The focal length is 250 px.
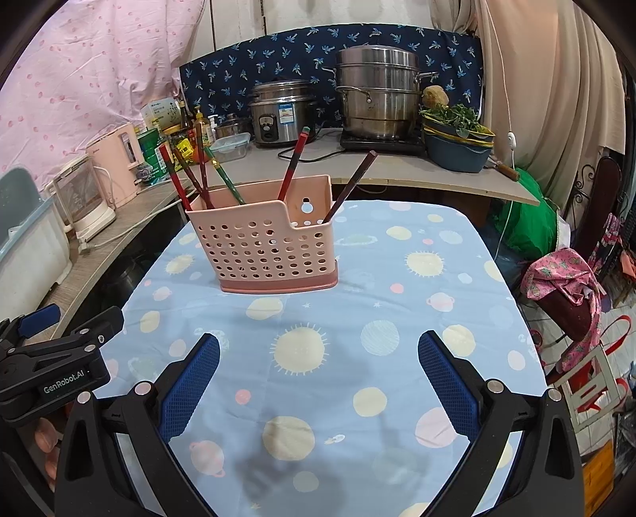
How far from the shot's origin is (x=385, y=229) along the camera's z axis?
45.3 cm

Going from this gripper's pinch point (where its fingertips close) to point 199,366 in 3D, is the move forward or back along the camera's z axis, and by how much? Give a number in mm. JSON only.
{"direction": "back", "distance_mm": 42}

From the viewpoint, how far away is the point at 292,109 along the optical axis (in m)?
0.740

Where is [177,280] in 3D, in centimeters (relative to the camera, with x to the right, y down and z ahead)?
(-26.3, 2.4, 40.2)

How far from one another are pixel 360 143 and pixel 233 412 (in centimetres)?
76.6

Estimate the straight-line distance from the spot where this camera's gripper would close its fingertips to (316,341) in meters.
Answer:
0.169

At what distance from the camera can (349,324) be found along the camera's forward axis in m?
0.303

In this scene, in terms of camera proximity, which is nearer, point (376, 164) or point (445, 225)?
point (445, 225)

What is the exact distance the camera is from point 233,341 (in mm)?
299

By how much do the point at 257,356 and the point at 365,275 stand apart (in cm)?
19.3

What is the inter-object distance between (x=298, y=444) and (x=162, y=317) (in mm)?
286

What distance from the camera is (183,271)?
1.374ft

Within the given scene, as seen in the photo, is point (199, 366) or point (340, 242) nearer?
point (199, 366)

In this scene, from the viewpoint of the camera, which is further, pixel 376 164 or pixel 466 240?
pixel 376 164

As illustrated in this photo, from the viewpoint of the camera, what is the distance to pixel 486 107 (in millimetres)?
684

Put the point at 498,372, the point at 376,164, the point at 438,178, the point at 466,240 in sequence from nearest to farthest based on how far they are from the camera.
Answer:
1. the point at 498,372
2. the point at 466,240
3. the point at 438,178
4. the point at 376,164

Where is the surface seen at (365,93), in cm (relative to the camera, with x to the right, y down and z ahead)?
(13.6, -51.3, 58.6)

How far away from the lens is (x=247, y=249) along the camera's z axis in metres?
0.309

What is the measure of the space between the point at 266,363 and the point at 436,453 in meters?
0.217

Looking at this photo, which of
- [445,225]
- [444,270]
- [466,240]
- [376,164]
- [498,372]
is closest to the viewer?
[498,372]

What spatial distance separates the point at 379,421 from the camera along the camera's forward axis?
20.9 cm

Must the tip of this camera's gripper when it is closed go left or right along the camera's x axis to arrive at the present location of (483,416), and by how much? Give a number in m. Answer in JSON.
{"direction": "right", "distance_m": 0.051}

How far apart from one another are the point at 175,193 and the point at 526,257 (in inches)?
47.69

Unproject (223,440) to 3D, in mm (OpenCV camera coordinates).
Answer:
(-103, 186, 201)

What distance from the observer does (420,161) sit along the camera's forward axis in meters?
0.679

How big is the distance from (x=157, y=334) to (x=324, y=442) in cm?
28.6

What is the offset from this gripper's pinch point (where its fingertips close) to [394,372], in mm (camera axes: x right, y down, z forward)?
(81, 80, 119)
